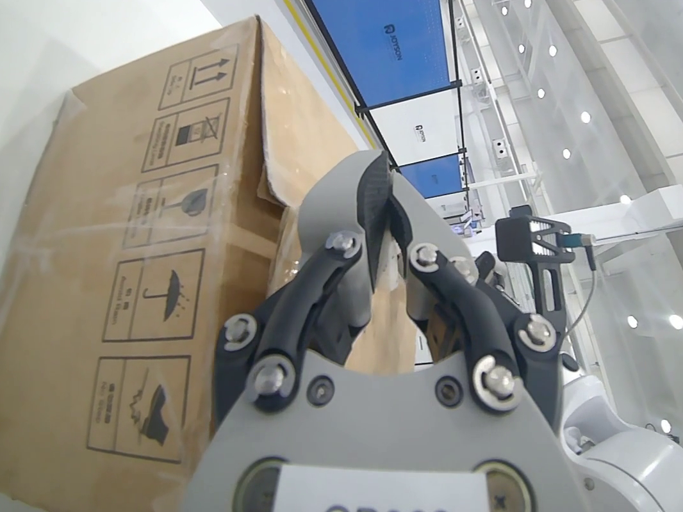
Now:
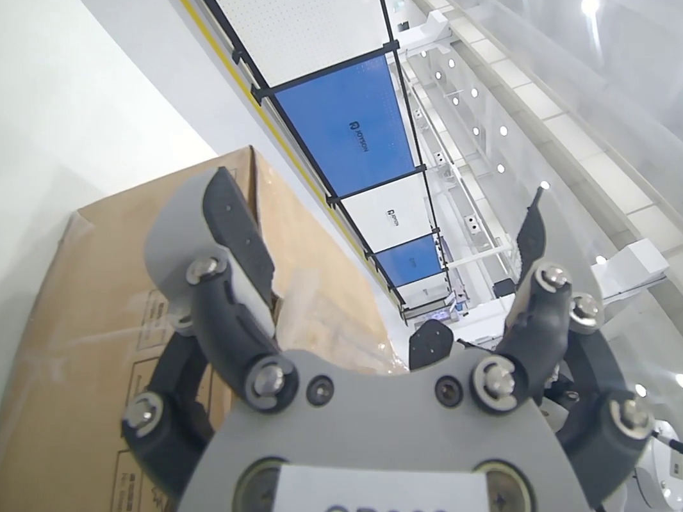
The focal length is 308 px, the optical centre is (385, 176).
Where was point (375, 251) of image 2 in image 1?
[400, 165]
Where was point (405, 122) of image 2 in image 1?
[446, 31]
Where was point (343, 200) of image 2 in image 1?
[372, 111]
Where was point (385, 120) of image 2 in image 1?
[424, 25]
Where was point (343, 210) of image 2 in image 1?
[370, 120]
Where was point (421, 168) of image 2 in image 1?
[456, 84]
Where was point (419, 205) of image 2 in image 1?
[449, 124]
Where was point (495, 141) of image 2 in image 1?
[541, 62]
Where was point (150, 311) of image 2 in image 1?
[137, 206]
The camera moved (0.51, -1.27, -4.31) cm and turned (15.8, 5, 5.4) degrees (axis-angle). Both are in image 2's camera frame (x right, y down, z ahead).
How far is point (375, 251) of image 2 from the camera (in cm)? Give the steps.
Match in image 1: (400, 165)
Lens distortion: small
Corrected for the turn = (400, 165) rotated by (-15.8, -5, -5.4) degrees = (376, 251)
Shift in x = 376 - 375 = 1 px, too small to triangulate
Estimated depth ≈ 440.6 cm
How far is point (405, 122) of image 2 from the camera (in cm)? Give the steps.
Match in image 1: (446, 31)
Lens distortion: small
Corrected for the turn = (446, 31) rotated by (-15.8, -5, -5.4) degrees = (406, 123)
Shift in x = 406 - 405 = 1 px, too small to triangulate
Estimated depth ≈ 285.9 cm
